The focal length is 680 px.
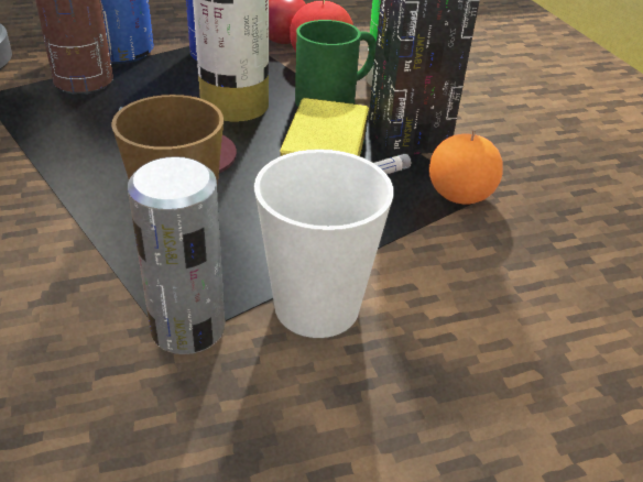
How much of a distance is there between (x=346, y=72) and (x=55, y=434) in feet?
1.53

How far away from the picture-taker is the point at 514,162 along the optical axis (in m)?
0.70

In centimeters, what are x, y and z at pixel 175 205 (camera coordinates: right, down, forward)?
(-8.5, -2.1, 39.2)

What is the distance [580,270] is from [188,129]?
350 mm

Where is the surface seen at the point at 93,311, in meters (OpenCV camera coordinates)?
(-0.170, 0.053, 0.506)

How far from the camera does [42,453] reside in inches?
16.25

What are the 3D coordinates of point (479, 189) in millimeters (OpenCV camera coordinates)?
(140, -46, 599)

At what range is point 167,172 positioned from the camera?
41.3 cm

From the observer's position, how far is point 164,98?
0.55 metres

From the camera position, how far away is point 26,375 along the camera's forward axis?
45.7 cm

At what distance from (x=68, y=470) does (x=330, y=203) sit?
24.8 cm

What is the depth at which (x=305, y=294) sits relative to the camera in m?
0.46

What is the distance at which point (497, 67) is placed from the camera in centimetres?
87.3

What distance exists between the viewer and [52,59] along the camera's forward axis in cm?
74.0

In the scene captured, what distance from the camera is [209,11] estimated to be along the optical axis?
659 mm
